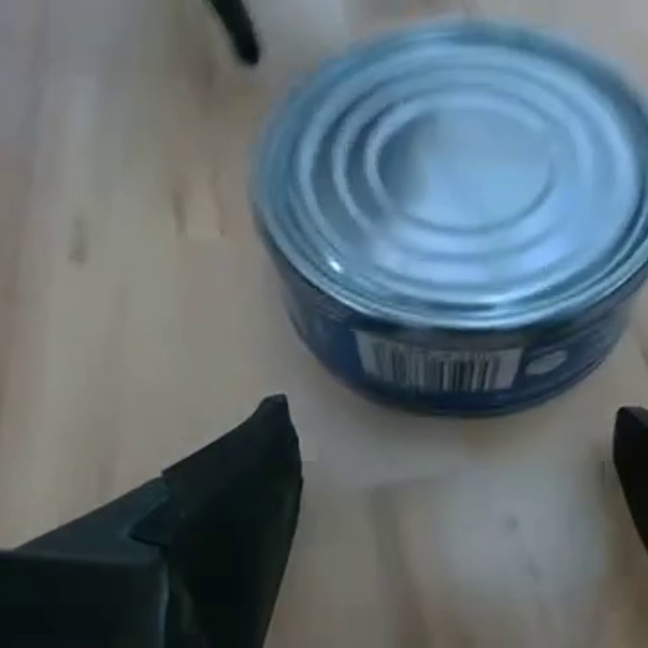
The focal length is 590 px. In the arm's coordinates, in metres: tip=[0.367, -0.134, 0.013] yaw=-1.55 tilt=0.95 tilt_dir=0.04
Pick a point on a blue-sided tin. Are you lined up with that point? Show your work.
Blue-sided tin: at (465, 171)
Going straight down, the gripper lands at: (468, 426)
Offset right in the image ≈ 0.000 m
Offset up in the image ≈ 0.036 m
Image right, in the arm's axes = (cos(yaw), sin(yaw)) = (cos(-1.55), sin(-1.55)) = (0.021, -1.000)
Image up, in the arm's axes = (-sin(yaw), cos(yaw)) = (1.000, 0.021)
Move = offset right × image right + offset up × image up = 0.000 × (0.021, -1.000) + 0.036 × (1.000, 0.021) = (0.036, 0.001) m
Goal = tip + move = (0.367, -0.134) + (0.036, 0.001) = (0.403, -0.133) m
Distance to move = √(0.036² + 0.001²) = 0.036 m
Lined up (within 0.02 m)? 0.036 ≥ 0.02, so no
